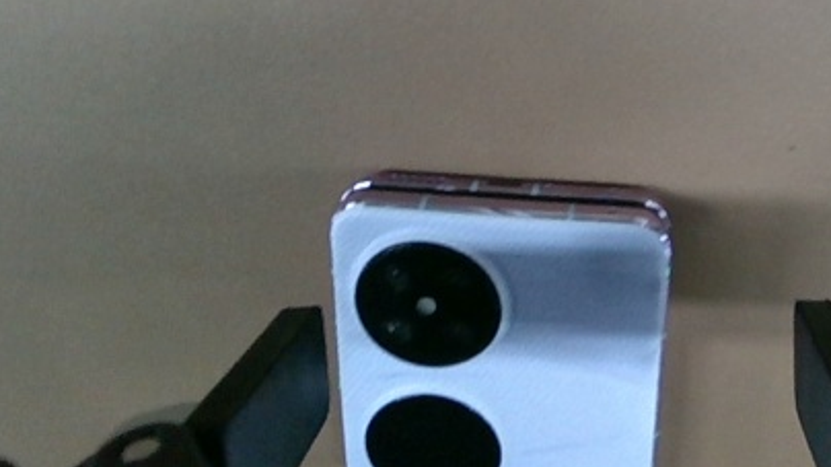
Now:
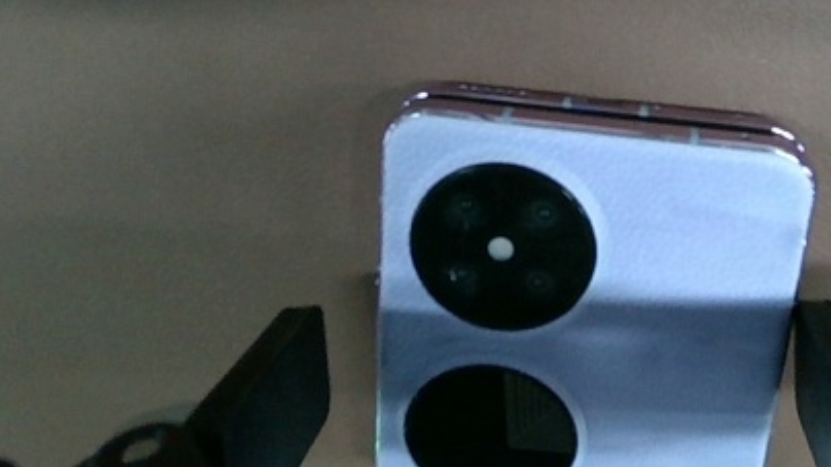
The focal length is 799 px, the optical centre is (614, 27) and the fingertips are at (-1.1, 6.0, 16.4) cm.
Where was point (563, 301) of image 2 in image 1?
[479, 343]
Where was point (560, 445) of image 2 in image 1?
[488, 452]
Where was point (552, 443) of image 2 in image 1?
[481, 451]
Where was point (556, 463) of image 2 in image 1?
out of view
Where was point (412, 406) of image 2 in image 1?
[369, 427]
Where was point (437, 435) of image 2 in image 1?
[392, 447]
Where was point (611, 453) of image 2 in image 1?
[530, 457]
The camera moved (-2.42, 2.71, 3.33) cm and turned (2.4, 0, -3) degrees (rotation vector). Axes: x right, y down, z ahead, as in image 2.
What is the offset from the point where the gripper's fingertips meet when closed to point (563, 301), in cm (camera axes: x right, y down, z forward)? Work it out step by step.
Same point in image 1: (479, 343)
Lens distortion: small
With the camera's turn undone = (479, 343) rotated by (-2.4, 0, 3) degrees = (459, 375)
Disparity in x = 459 − 563 = -104 px
Pixels from centre = 459 − 614 = -155 px
Depth = (focal length × move right − pixels from centre × move ahead) / disparity = (799 × (-2.42) − (-155) × 3.33) / (-104) = (-1933.58 − (-516.15)) / (-104) = -1417.43 / (-104) = 13.6 cm
Right of the camera = (x − centre x) × depth / focal length = (563 − 614) × 13.6 / 799 = -0.9 cm
Down from the camera = (y − centre y) × depth / focal length = (301 − 27) × 13.6 / 799 = 4.7 cm
From the fingertips = (right, down, depth) − fingertips = (-0.9, 4.7, 13.6) − (-1.1, 6.0, 16.4) = (0.2, -1.3, -2.8) cm
Would closing now pinch that exact spot? maybe
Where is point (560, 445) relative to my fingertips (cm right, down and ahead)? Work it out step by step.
Same point in image 1: (488, 452)
Lens distortion: small
With the camera's turn undone = (488, 452) rotated by (-2.4, 0, 3) degrees = (462, 488)
Disparity in x = 462 − 560 = -98 px
Pixels from centre = 462 − 614 = -152 px
Depth = (focal length × move right − pixels from centre × move ahead) / disparity = (799 × (-2.42) − (-152) × 3.33) / (-98) = (-1933.58 − (-506.16)) / (-98) = -1427.42 / (-98) = 14.6 cm
Right of the camera = (x − centre x) × depth / focal length = (560 − 614) × 14.6 / 799 = -1.0 cm
Down from the camera = (y − centre y) × depth / focal length = (445 − 27) × 14.6 / 799 = 7.6 cm
From the fingertips = (right, down, depth) − fingertips = (-1.0, 7.6, 14.6) − (-1.1, 6.0, 16.4) = (0.1, 1.6, -1.8) cm
Would closing now pinch that exact spot? maybe
